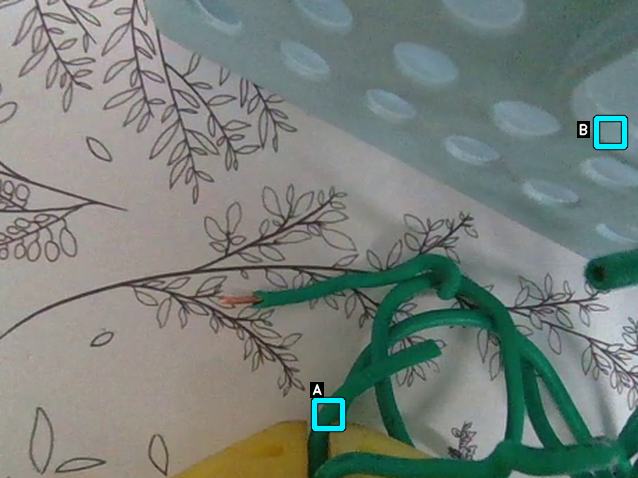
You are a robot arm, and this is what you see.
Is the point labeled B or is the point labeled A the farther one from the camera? The point labeled A
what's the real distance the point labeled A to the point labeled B 2.3 inches
